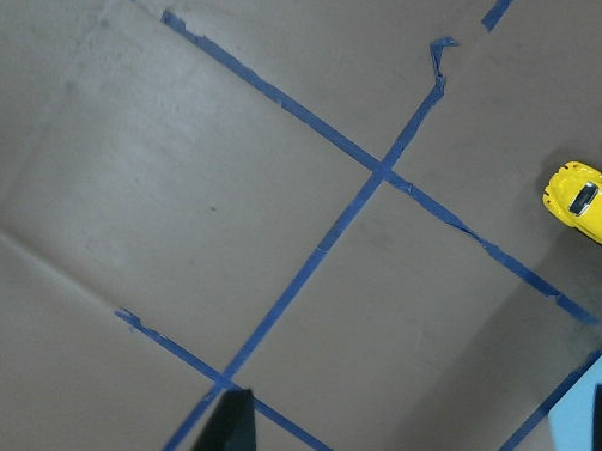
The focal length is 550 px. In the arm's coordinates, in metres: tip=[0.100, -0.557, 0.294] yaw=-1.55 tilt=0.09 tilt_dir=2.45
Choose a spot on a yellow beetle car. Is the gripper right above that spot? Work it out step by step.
Yellow beetle car: at (581, 196)
Spot straight below the gripper: (417, 211)
Gap right in the picture ≈ 0.122 m
Gap up in the picture ≈ 0.016 m
Picture right, in the arm's axes = (cos(yaw), sin(yaw)) = (cos(-1.55), sin(-1.55)) = (0.021, -1.000)
Picture up, in the arm's axes = (-sin(yaw), cos(yaw)) = (1.000, 0.021)
Move = gap right × picture right + gap up × picture up = 0.122 × (0.021, -1.000) + 0.016 × (1.000, 0.021) = (0.019, -0.122) m
Goal = tip + move = (0.100, -0.557) + (0.019, -0.122) = (0.119, -0.679) m
Length of the move = √(0.019² + (-0.122)²) = 0.123 m
Lined up (within 0.02 m)? 0.123 ≥ 0.02, so no
